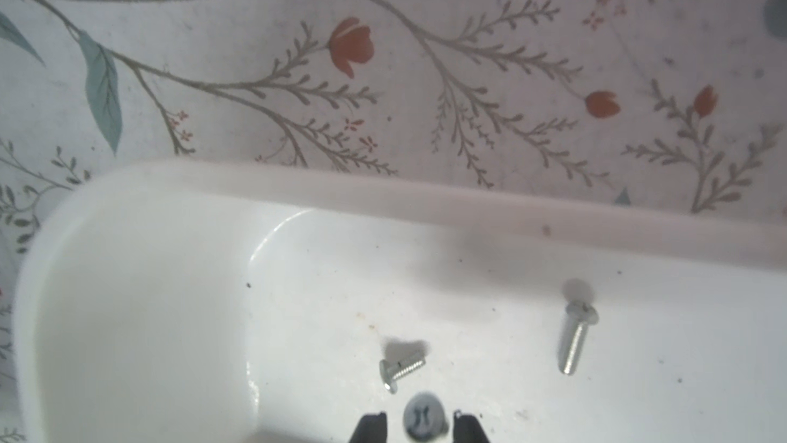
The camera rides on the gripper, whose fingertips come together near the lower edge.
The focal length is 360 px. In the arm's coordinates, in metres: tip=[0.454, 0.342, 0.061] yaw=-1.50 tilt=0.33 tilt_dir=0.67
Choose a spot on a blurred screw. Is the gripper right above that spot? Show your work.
Blurred screw: at (425, 425)
Spot straight below the gripper: (439, 360)
Gap right in the picture ≈ -0.005 m
Gap up in the picture ≈ -0.027 m
Picture right, in the arm's axes = (cos(yaw), sin(yaw)) = (cos(-1.50), sin(-1.50)) = (0.071, -0.997)
Picture up, in the arm's axes = (-sin(yaw), cos(yaw)) = (0.997, 0.071)
Move = gap right × picture right + gap up × picture up = -0.005 × (0.071, -0.997) + (-0.027) × (0.997, 0.071) = (-0.027, 0.003) m
Goal = tip + move = (0.454, 0.342) + (-0.027, 0.003) = (0.427, 0.345) m
Distance to move = √((-0.027)² + 0.003²) = 0.027 m
Lined up (within 0.02 m)? 0.027 ≥ 0.02, so no
